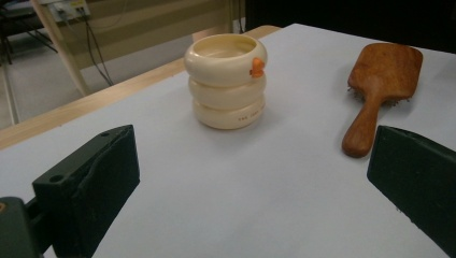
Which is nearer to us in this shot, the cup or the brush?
The closer one is the cup.
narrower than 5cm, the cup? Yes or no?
No
